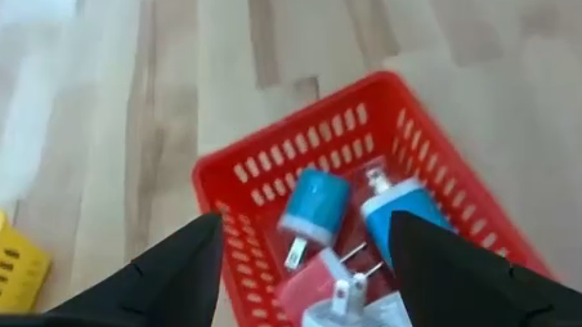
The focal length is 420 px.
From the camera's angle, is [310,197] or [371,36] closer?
[310,197]

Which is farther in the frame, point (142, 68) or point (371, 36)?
point (142, 68)

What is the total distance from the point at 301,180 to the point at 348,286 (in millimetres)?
63

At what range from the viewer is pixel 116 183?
0.281 metres

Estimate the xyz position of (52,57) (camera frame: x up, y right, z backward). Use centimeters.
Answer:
(9.5, -21.5, -36.0)

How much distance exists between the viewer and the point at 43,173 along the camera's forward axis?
0.301m

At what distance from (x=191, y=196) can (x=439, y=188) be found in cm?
14.8

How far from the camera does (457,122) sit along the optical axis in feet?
0.800

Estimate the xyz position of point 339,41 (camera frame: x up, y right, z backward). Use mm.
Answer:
(85, 33, -291)

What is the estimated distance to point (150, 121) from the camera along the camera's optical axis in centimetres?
30.0

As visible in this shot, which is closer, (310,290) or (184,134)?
(310,290)

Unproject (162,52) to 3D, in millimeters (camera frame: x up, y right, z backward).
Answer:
(90, -103, -329)

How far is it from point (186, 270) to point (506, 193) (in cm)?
19.5

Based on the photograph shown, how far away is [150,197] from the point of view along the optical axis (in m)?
0.270

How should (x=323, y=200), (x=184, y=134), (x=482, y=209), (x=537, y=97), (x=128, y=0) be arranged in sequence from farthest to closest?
(x=128, y=0), (x=184, y=134), (x=537, y=97), (x=323, y=200), (x=482, y=209)

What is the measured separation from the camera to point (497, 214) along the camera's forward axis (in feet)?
0.546

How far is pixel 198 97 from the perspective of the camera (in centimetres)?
29.9

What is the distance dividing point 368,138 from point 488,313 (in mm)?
173

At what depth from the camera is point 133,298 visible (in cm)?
6.1

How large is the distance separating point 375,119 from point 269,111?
0.080 m

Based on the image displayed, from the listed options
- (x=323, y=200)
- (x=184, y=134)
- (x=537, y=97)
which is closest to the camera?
(x=323, y=200)

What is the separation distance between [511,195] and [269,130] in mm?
128

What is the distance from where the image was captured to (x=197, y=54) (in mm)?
318
